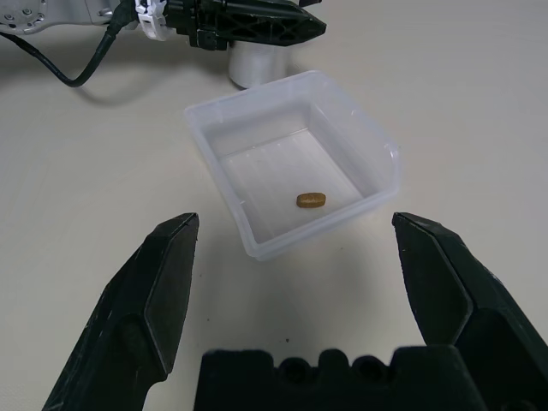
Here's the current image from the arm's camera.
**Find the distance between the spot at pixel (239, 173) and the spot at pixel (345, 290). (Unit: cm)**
11.0 cm

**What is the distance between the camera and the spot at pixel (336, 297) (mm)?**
189 mm

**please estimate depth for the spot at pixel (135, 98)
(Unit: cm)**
30.5 cm

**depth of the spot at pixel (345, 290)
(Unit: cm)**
19.1 cm

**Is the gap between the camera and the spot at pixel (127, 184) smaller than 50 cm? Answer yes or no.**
yes

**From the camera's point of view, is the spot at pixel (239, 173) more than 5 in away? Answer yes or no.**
yes

